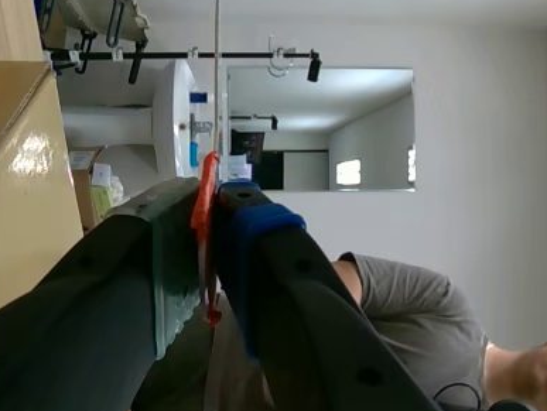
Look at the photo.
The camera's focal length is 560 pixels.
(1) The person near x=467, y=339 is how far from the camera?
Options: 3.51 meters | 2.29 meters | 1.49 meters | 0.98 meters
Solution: 0.98 meters
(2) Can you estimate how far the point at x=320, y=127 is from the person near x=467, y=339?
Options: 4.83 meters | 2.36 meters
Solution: 2.36 meters
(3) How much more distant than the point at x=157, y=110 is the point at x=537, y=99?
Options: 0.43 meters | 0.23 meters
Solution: 0.43 meters
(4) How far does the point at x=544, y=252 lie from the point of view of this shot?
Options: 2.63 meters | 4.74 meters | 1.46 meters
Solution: 2.63 meters
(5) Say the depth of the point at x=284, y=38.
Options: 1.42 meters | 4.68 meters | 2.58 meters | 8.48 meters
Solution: 2.58 meters
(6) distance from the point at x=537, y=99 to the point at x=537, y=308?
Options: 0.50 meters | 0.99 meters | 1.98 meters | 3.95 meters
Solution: 0.99 meters
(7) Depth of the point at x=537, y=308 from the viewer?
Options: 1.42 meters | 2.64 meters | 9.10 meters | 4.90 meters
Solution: 2.64 meters
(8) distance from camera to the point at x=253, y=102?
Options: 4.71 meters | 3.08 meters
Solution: 3.08 meters
